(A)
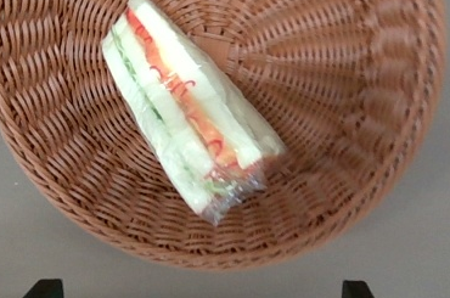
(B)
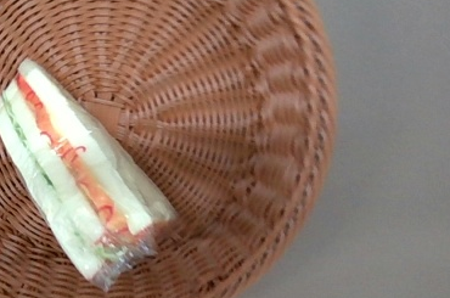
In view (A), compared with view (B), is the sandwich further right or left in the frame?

right

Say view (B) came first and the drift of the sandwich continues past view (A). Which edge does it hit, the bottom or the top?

the top

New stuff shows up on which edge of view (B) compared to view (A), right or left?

right

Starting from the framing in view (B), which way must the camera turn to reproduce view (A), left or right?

left

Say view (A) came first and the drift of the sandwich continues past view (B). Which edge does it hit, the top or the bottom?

the bottom

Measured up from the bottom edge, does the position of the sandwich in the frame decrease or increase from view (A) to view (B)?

decrease

